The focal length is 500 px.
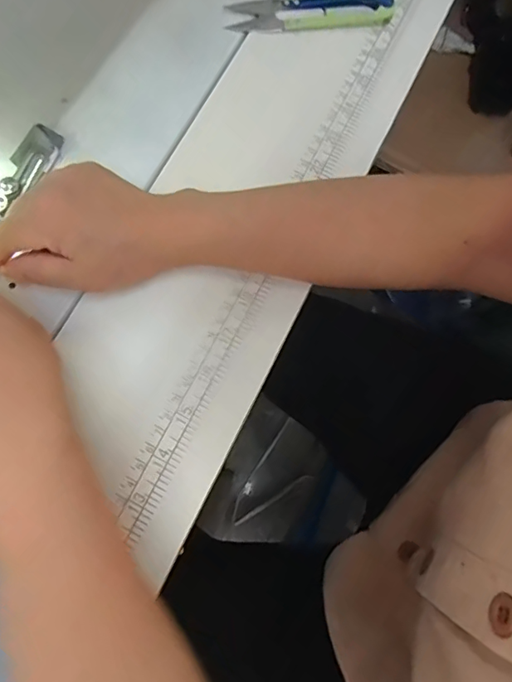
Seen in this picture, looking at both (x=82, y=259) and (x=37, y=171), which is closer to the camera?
(x=82, y=259)

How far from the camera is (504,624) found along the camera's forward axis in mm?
208

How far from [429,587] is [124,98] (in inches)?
13.53

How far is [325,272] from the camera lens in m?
0.28

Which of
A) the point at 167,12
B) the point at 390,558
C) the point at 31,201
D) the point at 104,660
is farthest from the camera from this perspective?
the point at 390,558

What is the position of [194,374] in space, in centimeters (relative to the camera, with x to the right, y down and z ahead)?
(-3.6, 1.9, 28.9)

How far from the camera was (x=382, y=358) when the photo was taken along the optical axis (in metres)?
0.45

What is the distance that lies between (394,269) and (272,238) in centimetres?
7.2

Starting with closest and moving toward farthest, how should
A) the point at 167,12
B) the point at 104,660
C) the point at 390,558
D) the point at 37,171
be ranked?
the point at 104,660 → the point at 37,171 → the point at 167,12 → the point at 390,558

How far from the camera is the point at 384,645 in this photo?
386 millimetres

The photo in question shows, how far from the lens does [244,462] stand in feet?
3.29

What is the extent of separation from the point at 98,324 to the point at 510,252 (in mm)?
230

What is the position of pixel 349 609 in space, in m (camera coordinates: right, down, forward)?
(0.073, 0.210, 0.406)

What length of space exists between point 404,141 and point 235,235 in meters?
0.37

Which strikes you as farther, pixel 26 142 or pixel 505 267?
pixel 26 142

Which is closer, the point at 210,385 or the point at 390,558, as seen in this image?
the point at 210,385

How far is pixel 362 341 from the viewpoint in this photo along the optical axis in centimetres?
44.7

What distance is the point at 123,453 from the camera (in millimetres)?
277

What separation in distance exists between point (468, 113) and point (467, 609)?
21.21 inches

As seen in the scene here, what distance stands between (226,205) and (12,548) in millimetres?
191

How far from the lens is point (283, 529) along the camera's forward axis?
3.300 ft

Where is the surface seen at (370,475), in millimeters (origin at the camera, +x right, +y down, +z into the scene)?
(111, 129, 493)

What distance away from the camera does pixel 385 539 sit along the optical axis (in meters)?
0.41
